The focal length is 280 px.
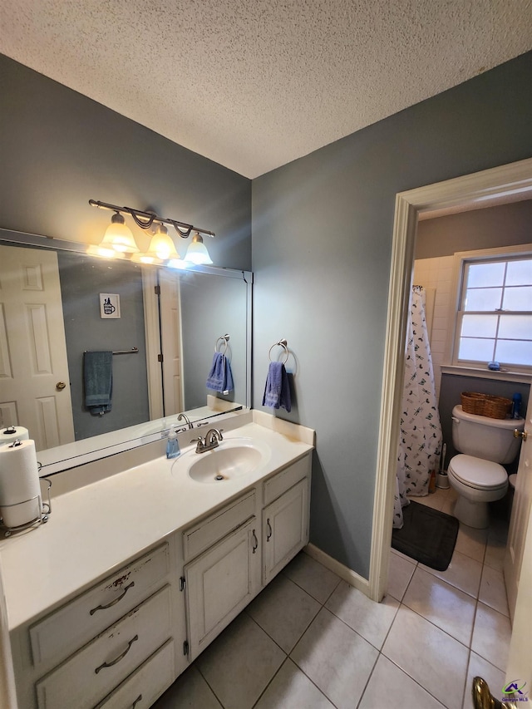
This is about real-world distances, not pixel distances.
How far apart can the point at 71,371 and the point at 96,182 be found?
32.7 inches

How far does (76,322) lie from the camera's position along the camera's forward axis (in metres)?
1.25

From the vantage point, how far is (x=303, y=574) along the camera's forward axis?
5.47ft

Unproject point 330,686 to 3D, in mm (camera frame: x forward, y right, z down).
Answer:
(1163, 265, 1362)

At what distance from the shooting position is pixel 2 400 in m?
1.08

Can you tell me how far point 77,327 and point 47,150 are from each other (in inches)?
27.1

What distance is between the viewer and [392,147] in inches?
49.8

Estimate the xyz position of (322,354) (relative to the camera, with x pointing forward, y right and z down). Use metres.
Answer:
(1.60, 0.32, 0.00)

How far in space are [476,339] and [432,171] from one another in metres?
1.84

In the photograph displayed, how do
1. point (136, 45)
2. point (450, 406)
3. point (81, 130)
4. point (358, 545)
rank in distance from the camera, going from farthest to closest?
point (450, 406) > point (358, 545) > point (81, 130) > point (136, 45)

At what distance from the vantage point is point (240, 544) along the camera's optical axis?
1.29 metres

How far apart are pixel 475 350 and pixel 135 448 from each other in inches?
108

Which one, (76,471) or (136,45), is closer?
(136,45)

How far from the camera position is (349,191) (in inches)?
55.7

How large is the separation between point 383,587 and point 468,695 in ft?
1.47

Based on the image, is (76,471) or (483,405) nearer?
(76,471)

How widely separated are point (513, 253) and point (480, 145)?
1578 millimetres

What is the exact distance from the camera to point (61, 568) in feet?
2.77

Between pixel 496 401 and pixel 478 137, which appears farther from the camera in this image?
pixel 496 401

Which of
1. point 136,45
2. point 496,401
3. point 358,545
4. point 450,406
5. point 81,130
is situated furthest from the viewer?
point 450,406

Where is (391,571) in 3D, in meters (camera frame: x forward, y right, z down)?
(1.71, 0.75, 1.31)

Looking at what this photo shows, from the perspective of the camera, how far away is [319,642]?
51.9 inches

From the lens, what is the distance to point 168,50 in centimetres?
97
